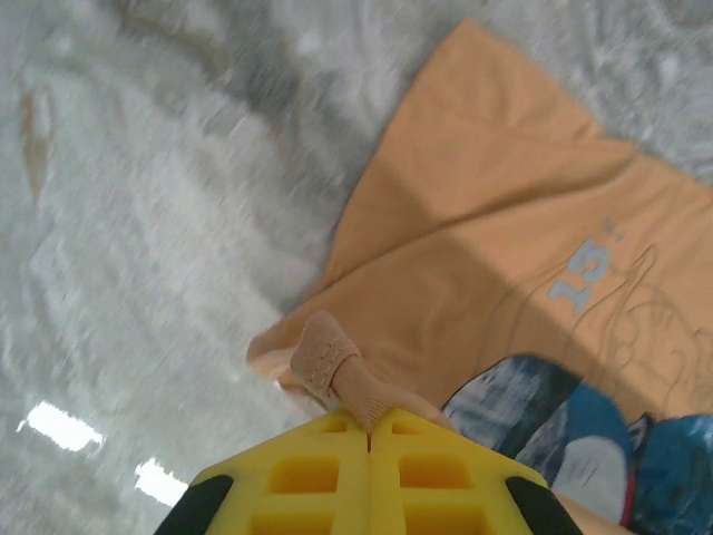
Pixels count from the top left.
Measured from the camera, the point at (77, 317) is 20.4 cm away.
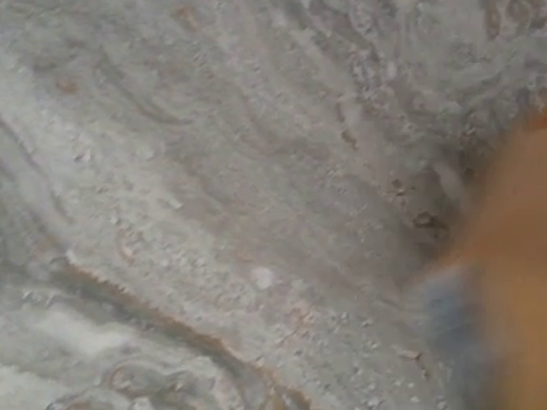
Measured from the camera, the point at (20, 53) is 28.5 cm away.
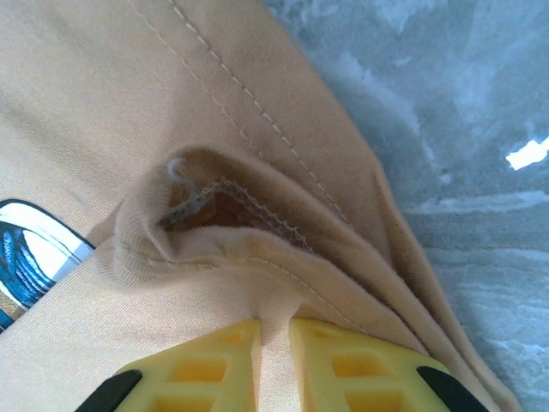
Measured from the camera, the point at (266, 288) is 8.2 cm away.
